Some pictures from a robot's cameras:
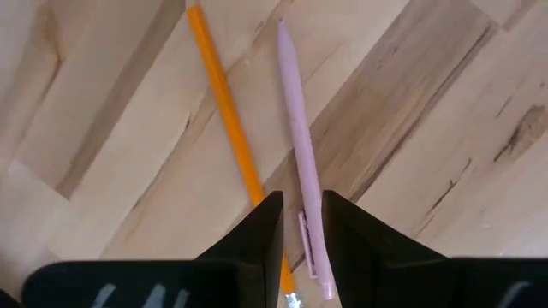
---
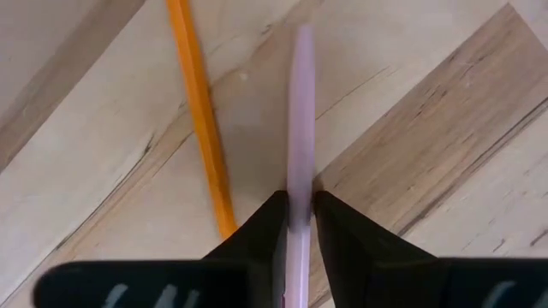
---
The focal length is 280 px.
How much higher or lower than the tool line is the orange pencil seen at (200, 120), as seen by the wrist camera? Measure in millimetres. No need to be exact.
32 up
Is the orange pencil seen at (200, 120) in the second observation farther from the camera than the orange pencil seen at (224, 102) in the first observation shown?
no
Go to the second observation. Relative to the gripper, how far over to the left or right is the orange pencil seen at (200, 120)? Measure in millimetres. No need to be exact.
39 to the left
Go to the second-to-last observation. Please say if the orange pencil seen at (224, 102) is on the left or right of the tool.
left
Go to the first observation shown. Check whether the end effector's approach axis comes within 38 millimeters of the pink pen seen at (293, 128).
yes
